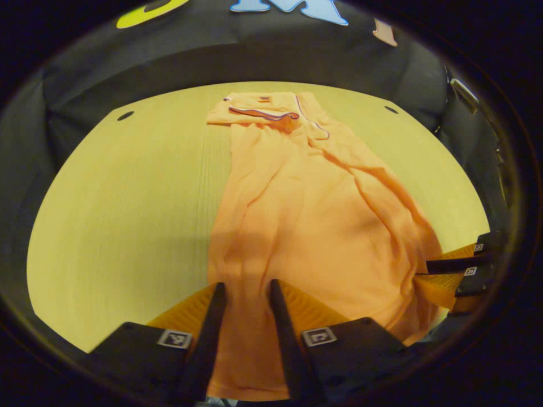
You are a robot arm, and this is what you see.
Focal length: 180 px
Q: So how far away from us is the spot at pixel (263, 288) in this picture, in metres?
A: 0.136 m.
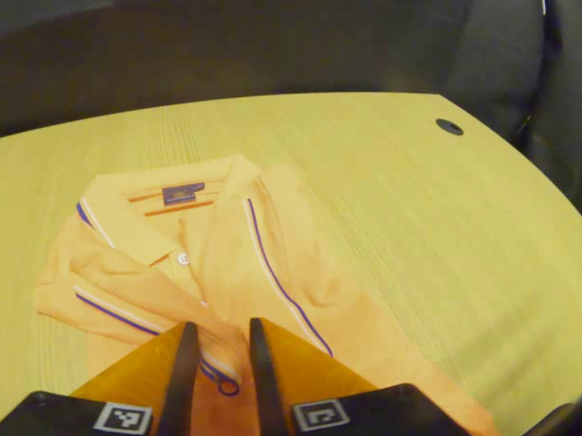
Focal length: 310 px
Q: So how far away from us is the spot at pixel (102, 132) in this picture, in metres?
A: 0.335 m.
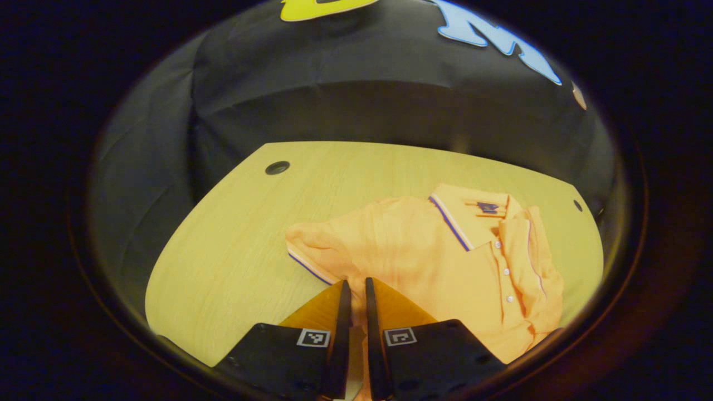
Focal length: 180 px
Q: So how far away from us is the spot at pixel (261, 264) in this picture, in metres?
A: 0.189 m.
